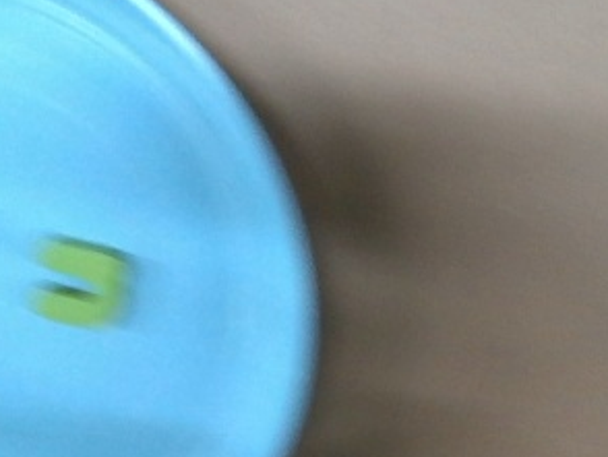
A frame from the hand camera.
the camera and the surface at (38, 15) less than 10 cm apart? no
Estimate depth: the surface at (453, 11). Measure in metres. The depth is 0.204 m.
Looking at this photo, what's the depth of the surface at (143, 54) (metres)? 0.202 m or so.
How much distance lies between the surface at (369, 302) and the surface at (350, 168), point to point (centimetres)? approx 3.8 cm
